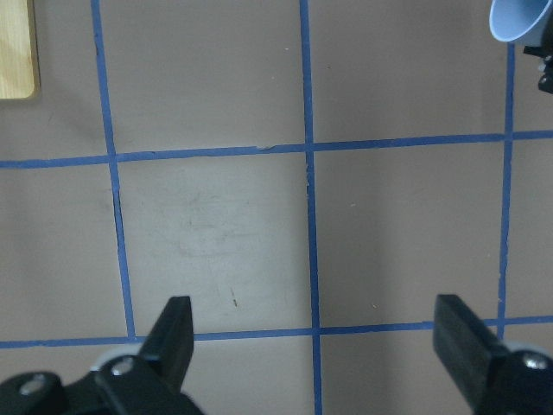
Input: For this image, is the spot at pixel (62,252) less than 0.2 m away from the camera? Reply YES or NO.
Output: NO
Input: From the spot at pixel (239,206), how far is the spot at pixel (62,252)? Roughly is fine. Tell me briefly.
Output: 0.23 m or so.
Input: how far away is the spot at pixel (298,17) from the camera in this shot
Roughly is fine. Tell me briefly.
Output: 0.47 m.
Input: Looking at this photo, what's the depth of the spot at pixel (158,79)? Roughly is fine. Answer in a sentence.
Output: Its depth is about 0.48 m.
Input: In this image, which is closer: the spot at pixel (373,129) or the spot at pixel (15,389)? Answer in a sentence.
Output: The spot at pixel (15,389) is closer.
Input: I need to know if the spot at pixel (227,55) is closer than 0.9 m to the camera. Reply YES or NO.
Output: YES
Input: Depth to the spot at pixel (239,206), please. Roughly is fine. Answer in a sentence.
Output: It's about 0.50 m away.
